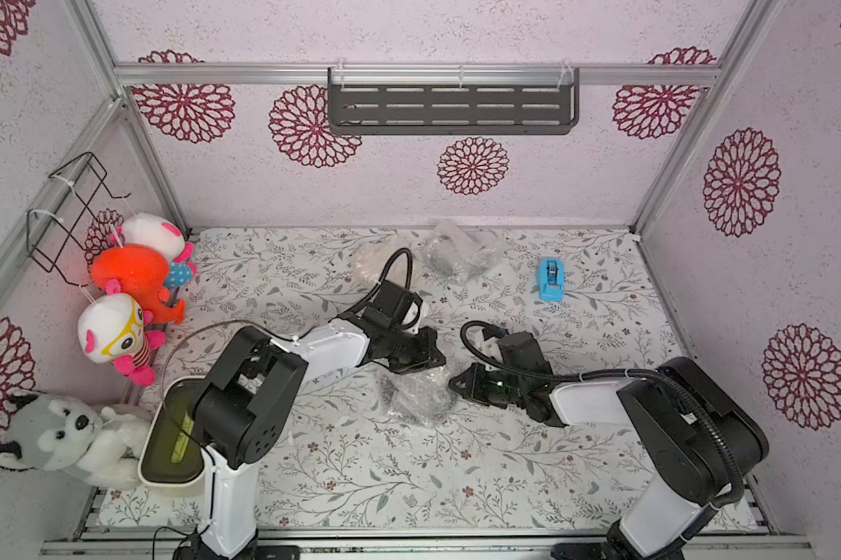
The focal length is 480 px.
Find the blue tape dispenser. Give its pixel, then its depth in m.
(552, 273), 1.098 m
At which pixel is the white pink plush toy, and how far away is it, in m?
(157, 233), 0.963 m
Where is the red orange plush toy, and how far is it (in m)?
(136, 271), 0.904 m
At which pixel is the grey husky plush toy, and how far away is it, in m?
(104, 448), 0.779 m
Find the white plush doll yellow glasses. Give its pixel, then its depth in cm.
(111, 328), 81.6 cm
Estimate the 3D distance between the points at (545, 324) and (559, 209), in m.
0.36
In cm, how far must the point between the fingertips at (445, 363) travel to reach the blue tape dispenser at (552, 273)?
35.5
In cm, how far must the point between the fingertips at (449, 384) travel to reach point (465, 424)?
8.2
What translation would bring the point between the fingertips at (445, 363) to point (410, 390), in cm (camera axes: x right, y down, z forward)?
-6.9, 4.4, -3.1
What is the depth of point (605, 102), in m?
1.02
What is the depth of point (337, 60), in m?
0.93
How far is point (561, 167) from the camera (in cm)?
115.5
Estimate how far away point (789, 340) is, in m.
0.83
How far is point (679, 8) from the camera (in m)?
0.88
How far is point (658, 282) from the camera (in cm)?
119.7
